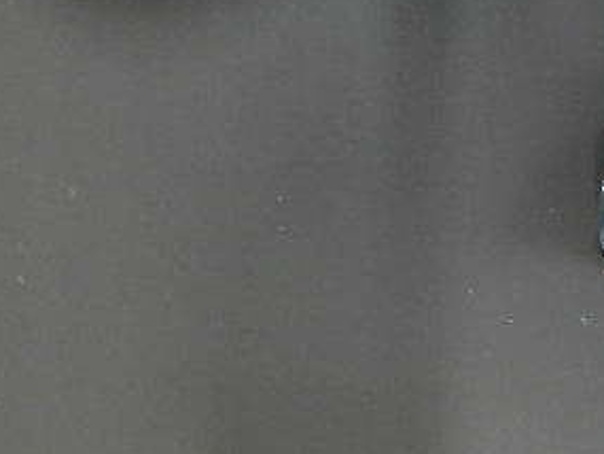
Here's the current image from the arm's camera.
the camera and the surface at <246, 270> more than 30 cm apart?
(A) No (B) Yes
B
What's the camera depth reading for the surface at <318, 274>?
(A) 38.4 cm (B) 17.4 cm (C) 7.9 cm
A
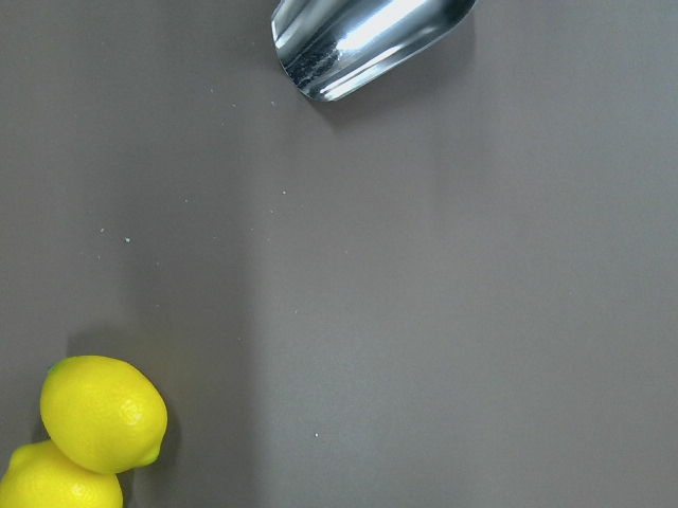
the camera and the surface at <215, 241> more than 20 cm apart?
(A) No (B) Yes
B
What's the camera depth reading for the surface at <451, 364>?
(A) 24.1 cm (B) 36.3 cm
B
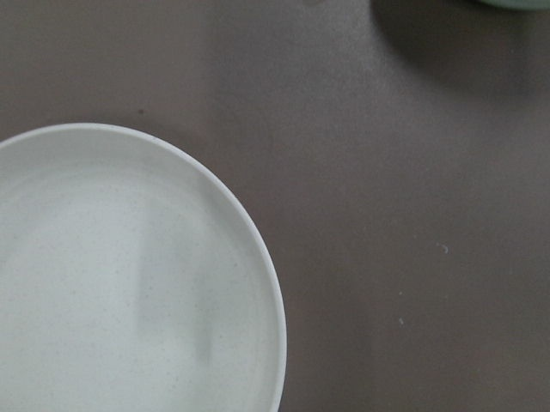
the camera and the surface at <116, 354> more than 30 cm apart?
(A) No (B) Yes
A
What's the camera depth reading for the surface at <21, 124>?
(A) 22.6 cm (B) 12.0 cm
A
